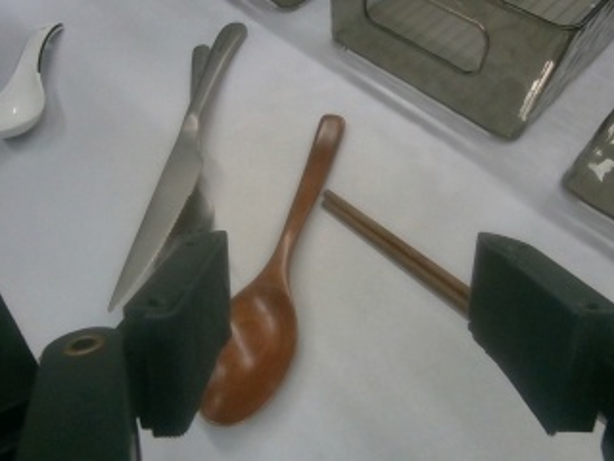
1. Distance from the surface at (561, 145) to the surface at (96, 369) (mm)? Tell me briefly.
Best guess: 268 mm.
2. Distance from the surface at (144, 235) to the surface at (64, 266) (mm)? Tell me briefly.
Best guess: 57 mm.
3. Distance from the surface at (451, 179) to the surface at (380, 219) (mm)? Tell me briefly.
Best guess: 50 mm.
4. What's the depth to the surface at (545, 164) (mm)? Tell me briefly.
238 mm or so.
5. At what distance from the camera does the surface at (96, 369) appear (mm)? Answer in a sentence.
Its depth is about 61 mm.
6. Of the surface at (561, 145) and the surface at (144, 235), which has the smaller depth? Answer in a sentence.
The surface at (144, 235) is nearer the lens.
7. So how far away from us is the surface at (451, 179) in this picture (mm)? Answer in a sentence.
It's 238 mm away.
